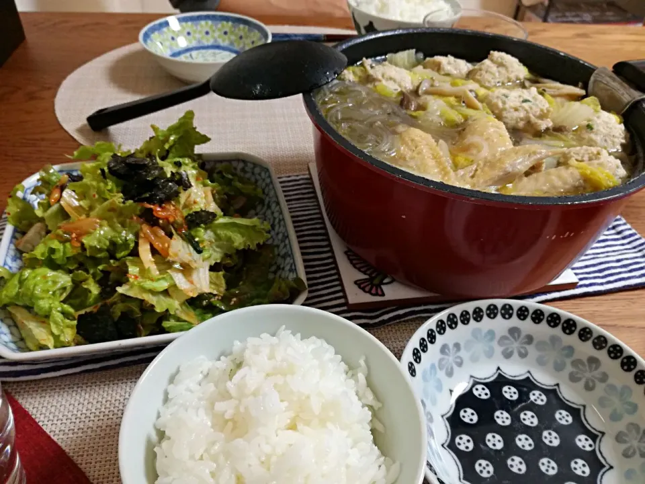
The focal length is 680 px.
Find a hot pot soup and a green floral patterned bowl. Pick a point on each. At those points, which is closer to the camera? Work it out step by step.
Hot pot soup: at (480, 126), depth ~ 52.9 cm
Green floral patterned bowl: at (201, 42), depth ~ 77.5 cm
Depths: 52.9 < 77.5
Closer to the camera: hot pot soup
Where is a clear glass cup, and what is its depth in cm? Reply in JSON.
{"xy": [485, 23], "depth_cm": 73.4}
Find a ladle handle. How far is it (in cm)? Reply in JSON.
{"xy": [145, 106], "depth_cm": 60.8}
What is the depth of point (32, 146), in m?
0.63
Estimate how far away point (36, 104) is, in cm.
69.4
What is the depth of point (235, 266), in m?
0.53
